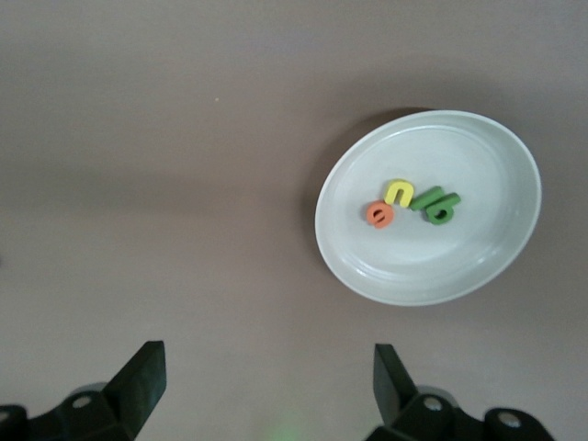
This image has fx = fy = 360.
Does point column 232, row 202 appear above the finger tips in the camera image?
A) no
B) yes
B
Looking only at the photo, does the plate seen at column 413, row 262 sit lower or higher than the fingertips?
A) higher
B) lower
A
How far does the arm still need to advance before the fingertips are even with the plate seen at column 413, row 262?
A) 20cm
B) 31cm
A
